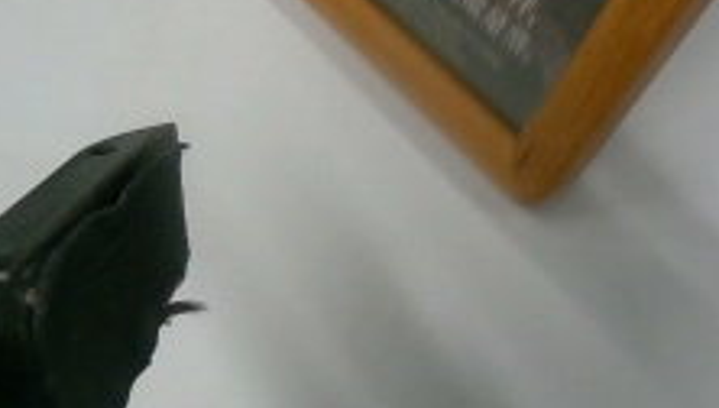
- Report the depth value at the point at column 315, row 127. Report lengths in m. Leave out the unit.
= 0.20
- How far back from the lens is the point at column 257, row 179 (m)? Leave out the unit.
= 0.19
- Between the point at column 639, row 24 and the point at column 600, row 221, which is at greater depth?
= point at column 600, row 221
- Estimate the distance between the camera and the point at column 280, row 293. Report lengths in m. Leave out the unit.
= 0.18
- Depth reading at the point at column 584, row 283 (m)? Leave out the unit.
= 0.18
